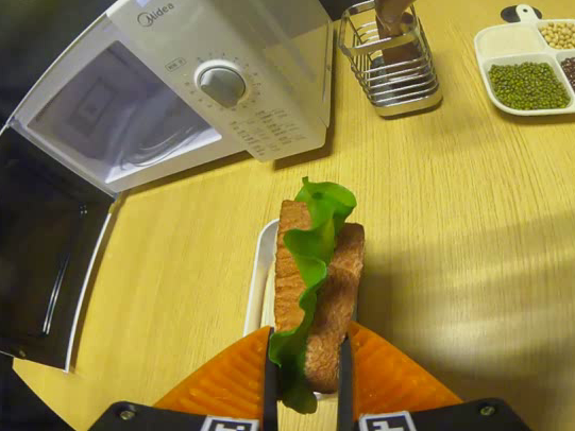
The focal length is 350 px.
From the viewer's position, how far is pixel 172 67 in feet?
0.765

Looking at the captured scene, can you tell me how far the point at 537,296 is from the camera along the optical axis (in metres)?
0.168

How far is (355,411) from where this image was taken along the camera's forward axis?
0.266 ft

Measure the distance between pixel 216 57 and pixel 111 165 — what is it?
1.179 feet

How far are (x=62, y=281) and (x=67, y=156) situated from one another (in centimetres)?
22.0

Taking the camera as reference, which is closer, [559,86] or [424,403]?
[424,403]

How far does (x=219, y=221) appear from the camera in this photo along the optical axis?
1.208ft

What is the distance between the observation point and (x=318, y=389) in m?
0.115

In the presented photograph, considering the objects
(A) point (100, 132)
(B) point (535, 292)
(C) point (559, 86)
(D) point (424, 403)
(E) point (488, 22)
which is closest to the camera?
(D) point (424, 403)

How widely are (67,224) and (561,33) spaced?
70.2 centimetres

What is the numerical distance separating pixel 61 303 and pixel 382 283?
1.575ft

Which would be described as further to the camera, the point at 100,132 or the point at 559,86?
the point at 100,132

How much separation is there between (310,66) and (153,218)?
1.017 ft

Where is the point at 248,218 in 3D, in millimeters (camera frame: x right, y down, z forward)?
(-40, 3, 344)

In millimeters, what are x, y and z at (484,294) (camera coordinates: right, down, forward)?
(127, 62, 190)

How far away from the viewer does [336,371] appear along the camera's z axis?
11.5cm

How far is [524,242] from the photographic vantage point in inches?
7.41

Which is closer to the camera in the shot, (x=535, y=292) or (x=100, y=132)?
(x=535, y=292)

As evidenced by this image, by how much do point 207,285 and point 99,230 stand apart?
0.282 meters

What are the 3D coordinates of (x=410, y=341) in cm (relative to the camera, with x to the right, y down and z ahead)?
(8.1, 9.8, 20.4)

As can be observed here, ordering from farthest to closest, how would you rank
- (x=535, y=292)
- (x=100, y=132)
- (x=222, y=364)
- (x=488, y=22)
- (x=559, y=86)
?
(x=100, y=132) > (x=488, y=22) > (x=559, y=86) > (x=535, y=292) > (x=222, y=364)

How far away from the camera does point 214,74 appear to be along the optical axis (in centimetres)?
23.3

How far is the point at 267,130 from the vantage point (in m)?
0.296
